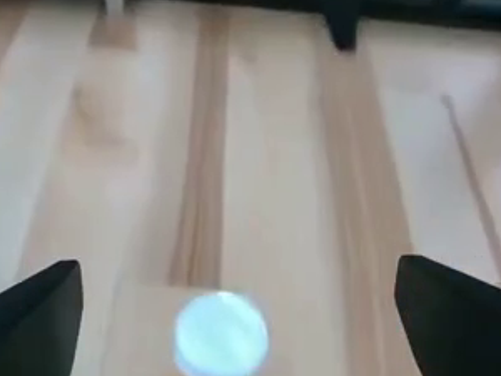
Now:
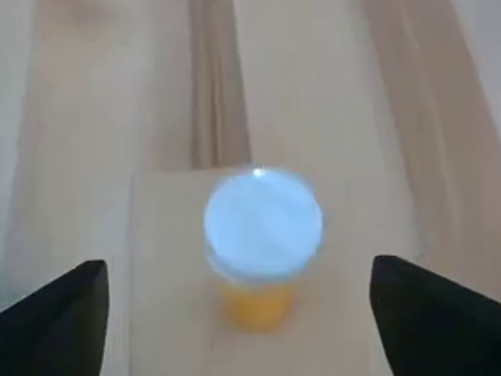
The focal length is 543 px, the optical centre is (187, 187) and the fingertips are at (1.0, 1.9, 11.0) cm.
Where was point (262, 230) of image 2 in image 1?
[221, 339]
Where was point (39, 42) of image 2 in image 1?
[58, 156]
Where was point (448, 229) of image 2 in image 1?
[375, 367]
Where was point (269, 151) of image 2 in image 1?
[236, 281]
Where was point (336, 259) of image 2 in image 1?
out of view
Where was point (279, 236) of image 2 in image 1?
[235, 346]
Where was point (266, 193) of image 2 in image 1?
[228, 311]
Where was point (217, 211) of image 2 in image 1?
[186, 320]
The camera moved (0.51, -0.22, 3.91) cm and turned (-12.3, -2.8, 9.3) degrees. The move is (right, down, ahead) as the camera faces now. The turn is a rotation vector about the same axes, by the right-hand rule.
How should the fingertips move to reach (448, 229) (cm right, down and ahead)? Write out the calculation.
In image 1: (375, 367)
Lens distortion: small
Without the rotation = (375, 367) rotated by (12.3, 2.8, -9.3) degrees = (414, 214)
Parallax in x = 414 - 448 = -34 px
Pixels from centre = 414 - 187 = 227 px
Depth = (focal length * move right - pixels from centre * move ahead) / parallax = (543 * 0.51 - 227 * 3.91) / (-34) = (276.93 - 887.57) / (-34) = -610.64 / (-34) = 18.0 cm
Right of the camera = (x - centre x) * depth / focal length = (448 - 187) * 18.0 / 543 = 8.7 cm
Down from the camera = (y - centre y) * depth / focal length = (229 - 187) * 18.0 / 543 = 1.4 cm
Offset = (right, down, depth) - fingertips = (8.7, 1.4, 18.0) - (1.0, 1.9, 11.0) = (7.7, -0.5, 7.0) cm
Between the fingers? no
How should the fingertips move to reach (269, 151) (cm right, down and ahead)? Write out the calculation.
In image 1: (236, 281)
Lens distortion: small
Without the rotation = (236, 281) rotated by (12.3, 2.8, -9.3) degrees = (267, 153)
Parallax in x = 267 - 269 = -2 px, too small to triangulate
Depth: about 19.9 cm
Right of the camera = (x - centre x) * depth / focal length = (269 - 187) * 19.9 / 543 = 3.0 cm
Down from the camera = (y - centre y) * depth / focal length = (151 - 187) * 19.9 / 543 = -1.3 cm
Offset = (right, down, depth) - fingertips = (3.0, -1.3, 19.9) - (1.0, 1.9, 11.0) = (2.0, -3.2, 8.9) cm
Between the fingers? no
